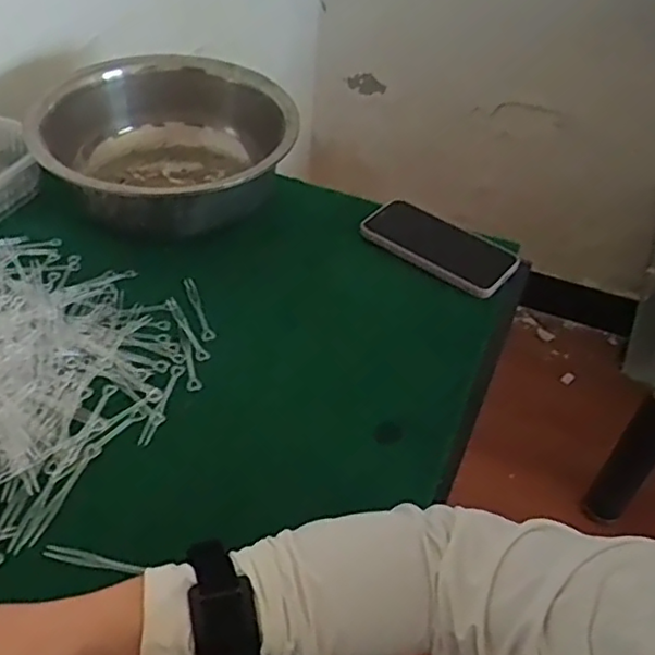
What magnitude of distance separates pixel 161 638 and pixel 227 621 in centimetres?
3.6

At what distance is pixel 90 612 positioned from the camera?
37.8cm

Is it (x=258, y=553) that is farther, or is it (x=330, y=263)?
(x=330, y=263)

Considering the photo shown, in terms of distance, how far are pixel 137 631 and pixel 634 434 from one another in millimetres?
1078

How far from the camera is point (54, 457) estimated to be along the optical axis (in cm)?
51.7

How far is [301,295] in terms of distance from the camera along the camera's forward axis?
71.2 cm

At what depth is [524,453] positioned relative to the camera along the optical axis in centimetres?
161.5

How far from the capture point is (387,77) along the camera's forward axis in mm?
1492

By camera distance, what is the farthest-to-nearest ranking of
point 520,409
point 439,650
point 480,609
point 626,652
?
point 520,409 → point 439,650 → point 480,609 → point 626,652

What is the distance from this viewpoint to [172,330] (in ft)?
2.037

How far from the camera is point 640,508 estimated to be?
1323 mm

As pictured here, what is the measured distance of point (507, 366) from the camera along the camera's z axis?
159.6 centimetres

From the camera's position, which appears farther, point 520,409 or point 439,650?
point 520,409

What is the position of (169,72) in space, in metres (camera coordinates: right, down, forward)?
(-0.168, -0.270, 0.738)

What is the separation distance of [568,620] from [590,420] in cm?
136.4

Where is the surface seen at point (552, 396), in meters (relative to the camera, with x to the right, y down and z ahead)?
(0.517, 0.159, 1.603)

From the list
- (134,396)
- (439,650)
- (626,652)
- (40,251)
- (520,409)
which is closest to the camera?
(626,652)

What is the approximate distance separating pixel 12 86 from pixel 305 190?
0.405m

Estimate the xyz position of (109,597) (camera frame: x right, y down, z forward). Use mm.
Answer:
(-120, 149, 383)

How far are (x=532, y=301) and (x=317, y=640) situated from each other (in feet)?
4.709

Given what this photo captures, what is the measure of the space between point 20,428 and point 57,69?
1.787 ft

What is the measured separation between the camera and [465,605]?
14.95 inches
